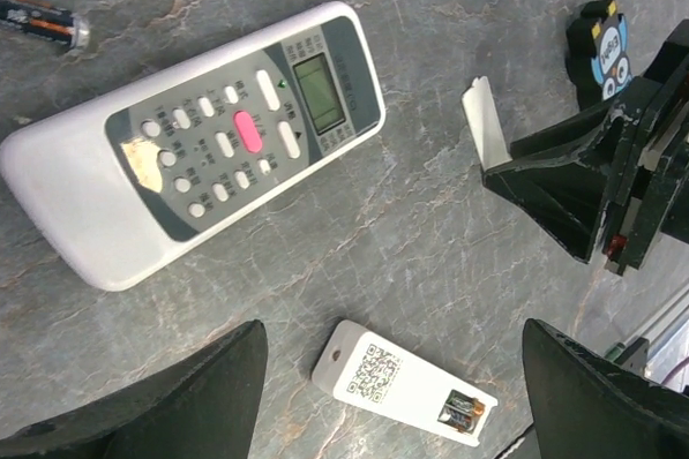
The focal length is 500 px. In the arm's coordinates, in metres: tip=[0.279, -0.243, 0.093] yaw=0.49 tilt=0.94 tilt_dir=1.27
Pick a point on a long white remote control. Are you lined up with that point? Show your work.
Long white remote control: pixel (134, 173)
Where the gripper would land if lowered straight down: (252, 273)
Offset right in the picture ≈ -0.045 m
Offset up in the picture ≈ 0.045 m
Picture right, in the arm's axes = (cos(yaw), sin(yaw)) = (cos(0.49), sin(0.49)) = (0.882, 0.471)
Picture up, in the arm's axes = (-sin(yaw), cos(yaw)) = (-0.471, 0.882)
Move = offset right × picture right + offset up × picture up = -0.045 × (0.882, 0.471) + 0.045 × (-0.471, 0.882) = (-0.061, 0.018) m
Goal = tip + move = (0.279, -0.243) + (-0.061, 0.018) = (0.218, -0.225) m
Length of the move = √((-0.061)² + 0.018²) = 0.064 m
Lined up (within 0.02 m)? 0.064 ≥ 0.02, so no
